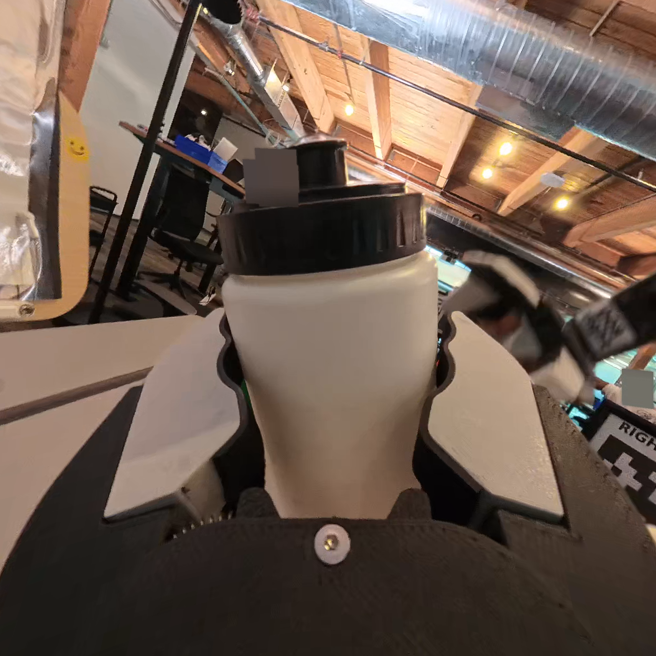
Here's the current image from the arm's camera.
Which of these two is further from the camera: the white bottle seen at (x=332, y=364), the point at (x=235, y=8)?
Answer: point at (x=235, y=8)
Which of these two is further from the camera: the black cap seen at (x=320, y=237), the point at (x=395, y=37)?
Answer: point at (x=395, y=37)
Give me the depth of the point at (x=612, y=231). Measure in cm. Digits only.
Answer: 404.0
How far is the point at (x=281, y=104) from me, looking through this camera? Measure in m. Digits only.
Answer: 4.745
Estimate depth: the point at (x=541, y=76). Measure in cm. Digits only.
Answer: 187.8
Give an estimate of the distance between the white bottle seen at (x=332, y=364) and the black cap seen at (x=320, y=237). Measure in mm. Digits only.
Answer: 33
